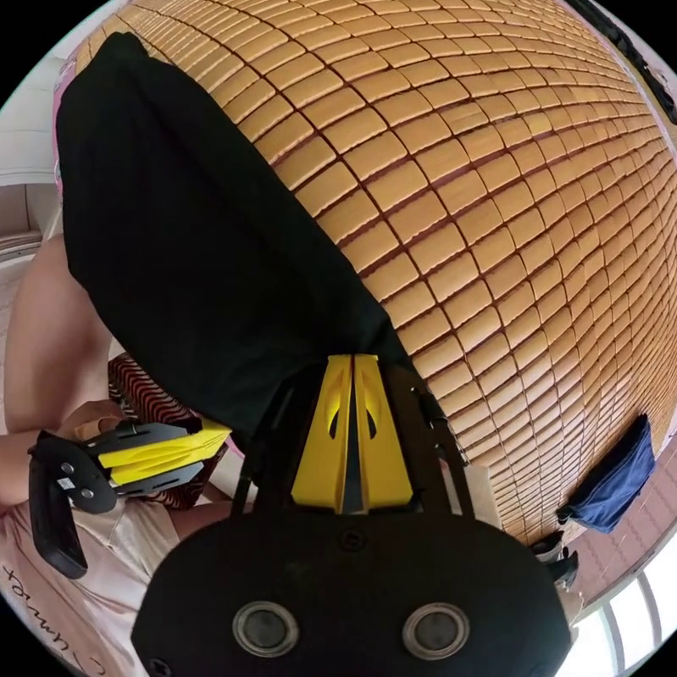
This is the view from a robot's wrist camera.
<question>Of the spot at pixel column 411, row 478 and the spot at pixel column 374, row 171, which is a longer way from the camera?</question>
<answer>The spot at pixel column 374, row 171 is further away.</answer>
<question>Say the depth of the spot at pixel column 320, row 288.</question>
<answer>Depth: 150 millimeters.</answer>
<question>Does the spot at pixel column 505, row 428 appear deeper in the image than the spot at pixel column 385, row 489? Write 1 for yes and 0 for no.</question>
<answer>1</answer>
